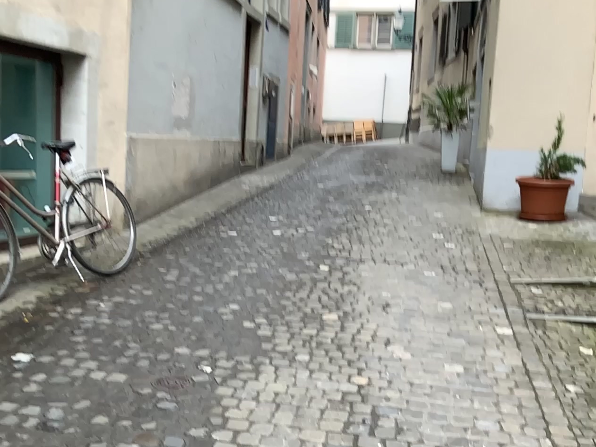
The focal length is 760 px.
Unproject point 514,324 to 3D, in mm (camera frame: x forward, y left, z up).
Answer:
(4579, -1315, -615)

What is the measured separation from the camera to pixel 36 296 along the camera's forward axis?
4627 mm

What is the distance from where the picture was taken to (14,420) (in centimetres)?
298

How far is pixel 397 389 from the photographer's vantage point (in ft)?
11.5

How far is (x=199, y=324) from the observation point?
429 centimetres

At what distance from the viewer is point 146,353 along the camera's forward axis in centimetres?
379

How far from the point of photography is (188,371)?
3.59m

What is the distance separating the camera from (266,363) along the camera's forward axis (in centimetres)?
373

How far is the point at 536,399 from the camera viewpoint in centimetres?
348

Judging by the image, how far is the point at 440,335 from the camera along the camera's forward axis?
4295 mm

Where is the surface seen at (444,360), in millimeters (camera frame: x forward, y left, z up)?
(3898, -755, -707)
